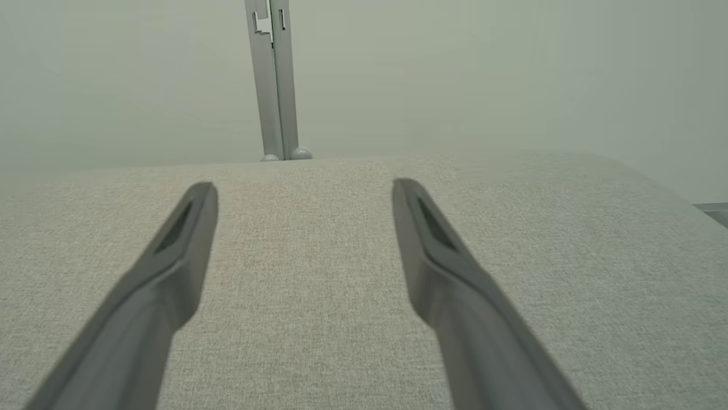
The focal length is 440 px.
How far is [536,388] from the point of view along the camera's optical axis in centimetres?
6.8

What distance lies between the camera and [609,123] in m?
0.836

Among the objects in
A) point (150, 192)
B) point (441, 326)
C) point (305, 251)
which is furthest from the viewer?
point (150, 192)

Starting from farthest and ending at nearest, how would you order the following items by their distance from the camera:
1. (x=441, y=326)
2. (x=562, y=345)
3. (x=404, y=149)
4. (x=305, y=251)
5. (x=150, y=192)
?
1. (x=404, y=149)
2. (x=150, y=192)
3. (x=305, y=251)
4. (x=562, y=345)
5. (x=441, y=326)

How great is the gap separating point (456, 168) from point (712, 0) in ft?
1.957

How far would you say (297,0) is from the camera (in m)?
0.671

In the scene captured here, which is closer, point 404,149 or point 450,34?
point 450,34

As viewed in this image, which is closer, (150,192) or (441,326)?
(441,326)

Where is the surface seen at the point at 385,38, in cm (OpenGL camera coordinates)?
(3.8, 27.4, -71.7)

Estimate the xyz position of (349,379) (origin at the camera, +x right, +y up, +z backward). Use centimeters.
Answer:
(-0.9, -9.4, -25.3)

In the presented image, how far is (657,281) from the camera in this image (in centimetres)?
33.3

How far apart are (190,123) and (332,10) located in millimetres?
317

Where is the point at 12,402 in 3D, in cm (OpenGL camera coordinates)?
(-19.4, -11.1, -22.4)

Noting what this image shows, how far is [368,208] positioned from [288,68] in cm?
42.1

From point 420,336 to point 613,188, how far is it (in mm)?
278

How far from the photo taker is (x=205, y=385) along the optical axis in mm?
243

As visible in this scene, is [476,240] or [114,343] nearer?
[114,343]

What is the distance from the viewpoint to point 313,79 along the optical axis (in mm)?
741

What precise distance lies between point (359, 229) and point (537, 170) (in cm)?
21.6

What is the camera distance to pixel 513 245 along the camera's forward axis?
0.359 m

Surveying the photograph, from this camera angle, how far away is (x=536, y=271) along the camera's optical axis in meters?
0.335

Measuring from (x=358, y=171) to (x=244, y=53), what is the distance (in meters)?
0.364

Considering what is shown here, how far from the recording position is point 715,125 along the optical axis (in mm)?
858
